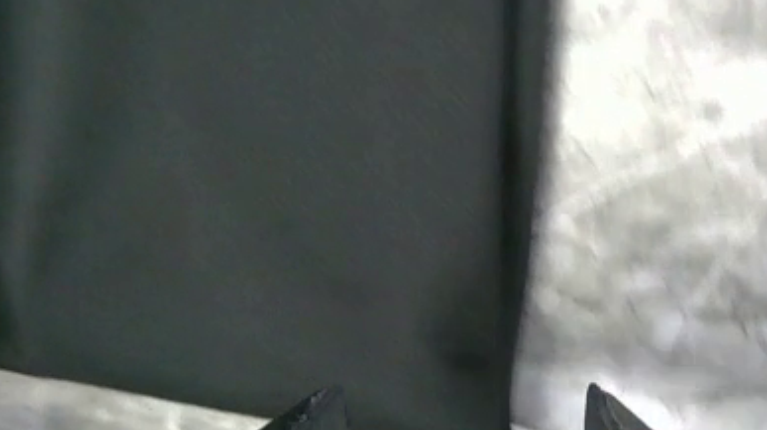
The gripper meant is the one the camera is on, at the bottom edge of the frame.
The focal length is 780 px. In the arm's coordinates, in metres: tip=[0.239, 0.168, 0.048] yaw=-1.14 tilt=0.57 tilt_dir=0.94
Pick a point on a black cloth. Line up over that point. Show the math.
Black cloth: pixel (193, 107)
Where the gripper would land: (517, 332)
Gap right in the image: about -0.081 m
Gap up in the image: about 0.049 m
Image right, in the arm's axes = (cos(yaw), sin(yaw)) = (cos(-1.14), sin(-1.14)) = (0.418, -0.909)
Image up, in the arm's axes = (-sin(yaw), cos(yaw)) = (0.909, 0.418)
Move = gap right * image right + gap up * image up = -0.081 * (0.418, -0.909) + 0.049 * (0.909, 0.418) = (0.011, 0.094) m
Goal = tip + move = (0.239, 0.168) + (0.011, 0.094) = (0.250, 0.262) m
Length of the move = sqrt(0.011^2 + 0.094^2) = 0.095 m
Lined up to begin with (within 0.02 m)? 0.095 >= 0.02, so no
